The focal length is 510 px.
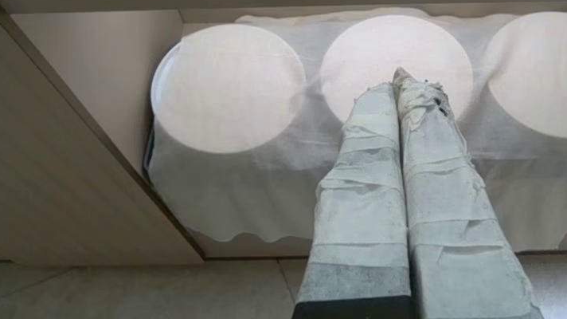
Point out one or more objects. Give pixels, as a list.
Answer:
- white cloth-draped plates (393,73)

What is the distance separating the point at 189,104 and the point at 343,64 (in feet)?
0.83

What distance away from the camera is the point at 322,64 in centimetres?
82.8

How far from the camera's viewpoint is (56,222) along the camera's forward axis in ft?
3.20

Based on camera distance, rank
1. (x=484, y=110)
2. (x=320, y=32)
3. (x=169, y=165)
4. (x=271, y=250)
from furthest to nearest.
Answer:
(x=271, y=250)
(x=320, y=32)
(x=169, y=165)
(x=484, y=110)

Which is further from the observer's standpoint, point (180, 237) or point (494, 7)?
point (180, 237)

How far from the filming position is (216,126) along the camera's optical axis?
805mm

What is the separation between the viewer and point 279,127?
0.79 meters

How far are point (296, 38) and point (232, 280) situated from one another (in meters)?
0.58

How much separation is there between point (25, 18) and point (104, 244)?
2.039 ft

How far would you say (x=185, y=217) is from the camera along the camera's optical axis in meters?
0.94

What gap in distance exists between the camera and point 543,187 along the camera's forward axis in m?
0.78

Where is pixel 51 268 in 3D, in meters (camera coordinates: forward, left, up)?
(1.260, 0.523, -0.245)

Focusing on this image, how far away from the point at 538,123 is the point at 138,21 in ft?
2.08

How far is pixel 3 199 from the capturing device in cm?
89.4

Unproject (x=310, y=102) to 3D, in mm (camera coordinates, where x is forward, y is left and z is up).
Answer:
(807, -44, 90)

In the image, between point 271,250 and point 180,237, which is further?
point 271,250

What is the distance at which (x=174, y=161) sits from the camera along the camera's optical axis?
810 mm
